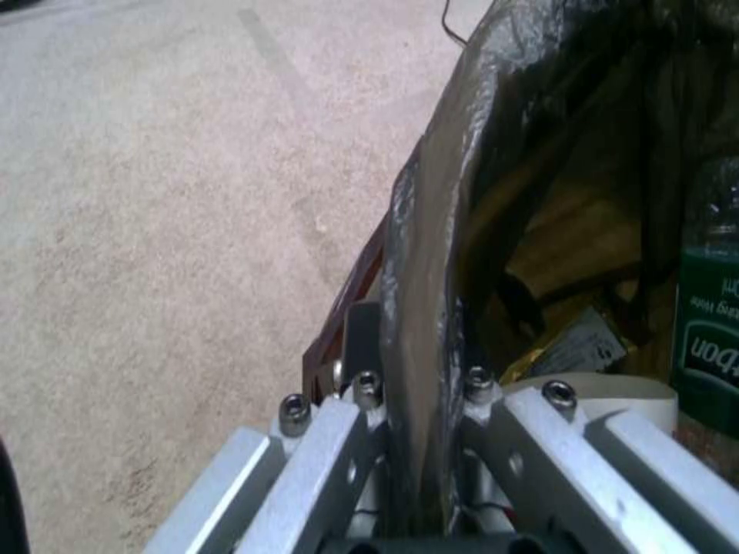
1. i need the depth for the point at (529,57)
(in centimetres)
12.2 centimetres
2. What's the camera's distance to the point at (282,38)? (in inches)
34.8 inches
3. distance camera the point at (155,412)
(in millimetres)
397 millimetres
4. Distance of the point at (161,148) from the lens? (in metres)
0.646 metres
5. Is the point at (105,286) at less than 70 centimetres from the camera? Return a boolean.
true
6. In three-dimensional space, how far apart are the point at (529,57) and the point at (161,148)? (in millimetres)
674 millimetres
